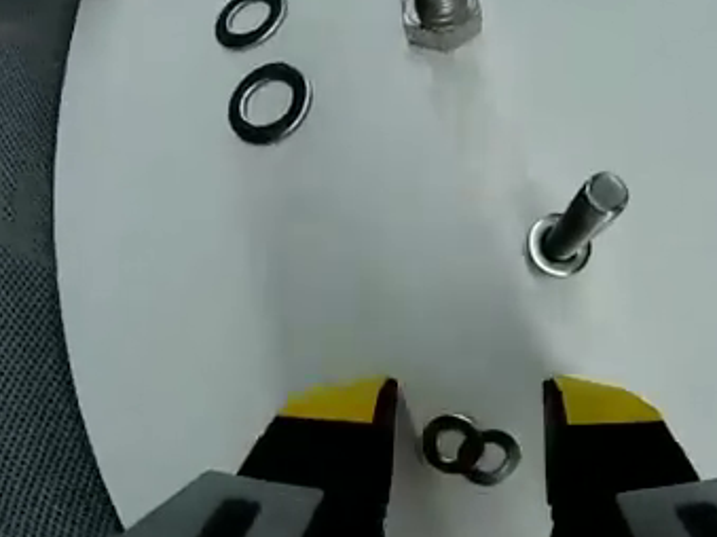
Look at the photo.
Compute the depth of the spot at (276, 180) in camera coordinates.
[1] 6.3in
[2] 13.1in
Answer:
1
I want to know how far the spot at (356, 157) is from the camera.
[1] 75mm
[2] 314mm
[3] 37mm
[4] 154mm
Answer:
4
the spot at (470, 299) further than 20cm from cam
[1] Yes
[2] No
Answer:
2
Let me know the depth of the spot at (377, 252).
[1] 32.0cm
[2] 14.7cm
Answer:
2
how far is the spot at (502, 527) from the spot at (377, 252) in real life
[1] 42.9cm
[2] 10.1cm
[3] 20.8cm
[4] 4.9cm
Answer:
2
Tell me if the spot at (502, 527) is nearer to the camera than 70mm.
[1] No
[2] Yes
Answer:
1
